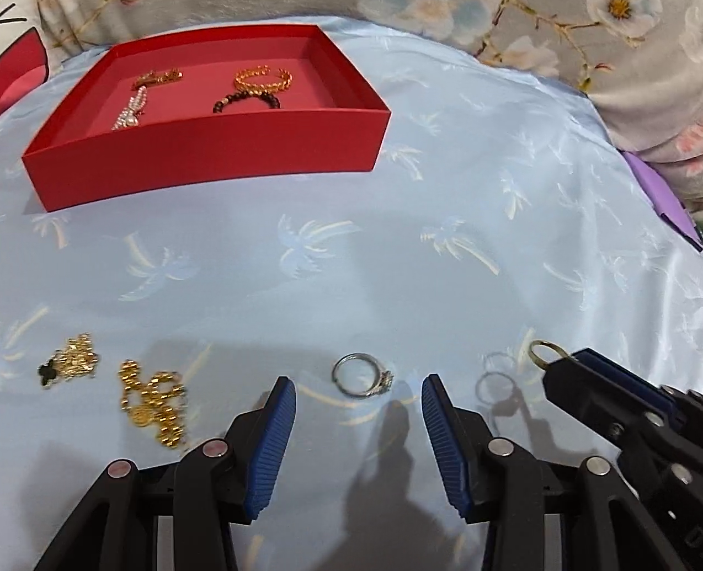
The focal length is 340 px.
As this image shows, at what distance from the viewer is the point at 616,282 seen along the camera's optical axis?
0.223 meters

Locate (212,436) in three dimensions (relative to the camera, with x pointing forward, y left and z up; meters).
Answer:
(0.113, 0.053, -0.058)

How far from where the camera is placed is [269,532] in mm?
96

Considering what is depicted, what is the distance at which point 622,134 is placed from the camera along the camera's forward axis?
46.7cm

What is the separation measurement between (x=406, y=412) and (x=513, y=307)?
9.5 centimetres

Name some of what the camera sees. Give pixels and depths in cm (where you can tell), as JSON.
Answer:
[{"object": "dark bead bracelet", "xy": [246, 101]}, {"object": "red tray", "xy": [202, 154], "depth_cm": 17.9}, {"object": "small stone", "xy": [361, 374], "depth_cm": 14.1}, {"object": "pale blue palm-print cloth", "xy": [411, 223], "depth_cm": 20.7}, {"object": "coin pendant", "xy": [141, 416], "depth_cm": 11.0}, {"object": "gold bangle", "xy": [264, 80]}]

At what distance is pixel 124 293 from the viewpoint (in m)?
0.140

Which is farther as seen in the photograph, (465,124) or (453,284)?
(465,124)

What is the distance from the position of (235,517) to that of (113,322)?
0.376 feet

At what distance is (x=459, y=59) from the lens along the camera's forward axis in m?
0.409

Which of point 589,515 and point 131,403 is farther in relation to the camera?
point 131,403

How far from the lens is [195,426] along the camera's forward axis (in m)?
0.114

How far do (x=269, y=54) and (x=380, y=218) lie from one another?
11.30 inches

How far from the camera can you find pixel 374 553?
9.7 centimetres

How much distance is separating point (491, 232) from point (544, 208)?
0.088 metres

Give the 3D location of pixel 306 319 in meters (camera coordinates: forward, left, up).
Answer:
(0.153, 0.020, -0.015)

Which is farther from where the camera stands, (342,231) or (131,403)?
(342,231)

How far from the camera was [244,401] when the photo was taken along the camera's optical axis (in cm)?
12.4
